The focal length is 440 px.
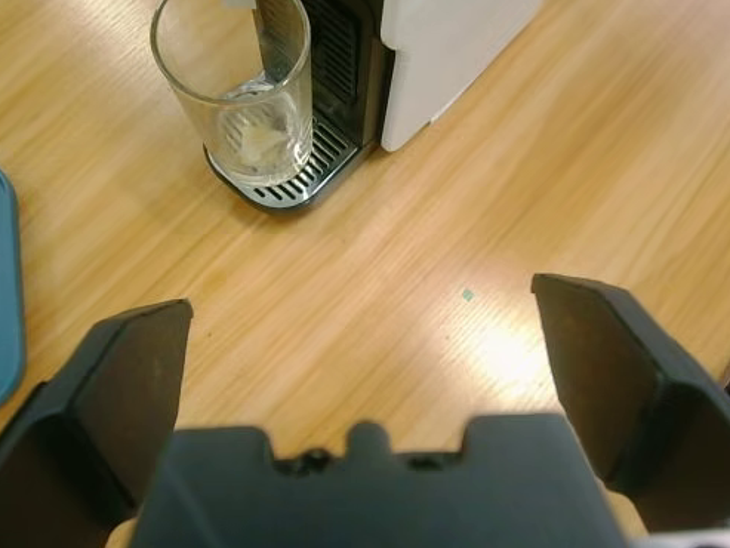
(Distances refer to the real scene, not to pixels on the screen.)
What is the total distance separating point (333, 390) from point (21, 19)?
35.3cm

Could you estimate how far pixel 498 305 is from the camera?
0.987 feet

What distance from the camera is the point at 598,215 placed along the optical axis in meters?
0.328

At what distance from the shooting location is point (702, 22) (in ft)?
1.285

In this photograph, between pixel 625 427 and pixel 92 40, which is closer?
pixel 625 427

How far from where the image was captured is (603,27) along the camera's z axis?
380mm

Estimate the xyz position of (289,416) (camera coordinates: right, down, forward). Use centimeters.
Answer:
(-4.8, 9.0, 26.6)

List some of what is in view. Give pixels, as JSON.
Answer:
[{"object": "clear glass", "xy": [237, 74]}]

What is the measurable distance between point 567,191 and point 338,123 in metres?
0.171

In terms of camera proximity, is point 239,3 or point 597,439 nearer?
point 597,439

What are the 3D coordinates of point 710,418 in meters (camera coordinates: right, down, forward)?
(0.054, 0.022, 0.067)

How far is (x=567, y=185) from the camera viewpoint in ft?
1.093

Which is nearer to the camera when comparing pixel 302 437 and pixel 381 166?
pixel 302 437

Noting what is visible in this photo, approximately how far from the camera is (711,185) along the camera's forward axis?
344 millimetres

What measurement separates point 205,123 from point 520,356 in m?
0.232

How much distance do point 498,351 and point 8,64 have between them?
399mm

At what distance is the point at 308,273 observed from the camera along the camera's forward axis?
0.972 feet

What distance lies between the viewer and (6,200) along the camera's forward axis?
28.3cm
